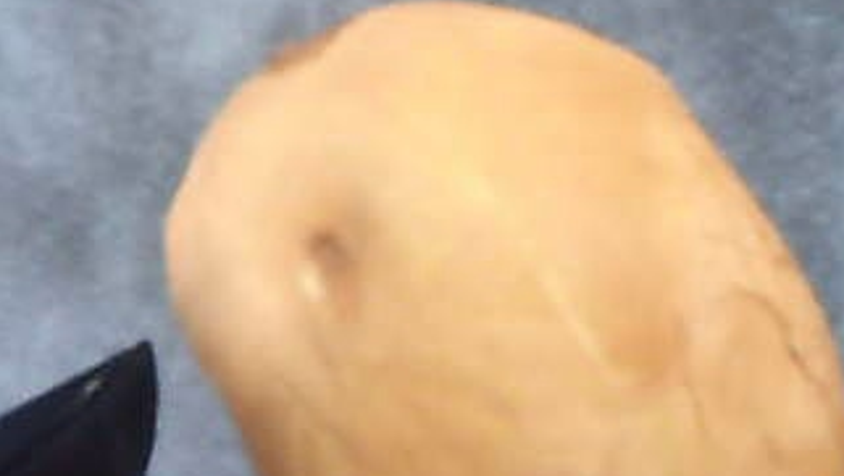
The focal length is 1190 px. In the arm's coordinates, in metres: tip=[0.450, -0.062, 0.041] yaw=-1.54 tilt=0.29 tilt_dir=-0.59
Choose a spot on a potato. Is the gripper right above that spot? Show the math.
Potato: at (516, 345)
Going straight down, the gripper lands at: (555, 377)
Gap right in the image ~ -0.009 m
Gap up in the image ~ 0.012 m
Image right, in the arm's axes = (cos(yaw), sin(yaw)) = (cos(-1.54), sin(-1.54)) = (0.031, -1.000)
Image up, in the arm's axes = (-sin(yaw), cos(yaw)) = (1.000, 0.031)
Move = gap right * image right + gap up * image up = -0.009 * (0.031, -1.000) + 0.012 * (1.000, 0.031) = (0.012, 0.009) m
New position = tip + move = (0.450, -0.062) + (0.012, 0.009) = (0.462, -0.053) m
Distance to move = sqrt(0.012**2 + 0.009**2) = 0.015 m
Lined up (within 0.02 m)? 0.015 < 0.02, so yes
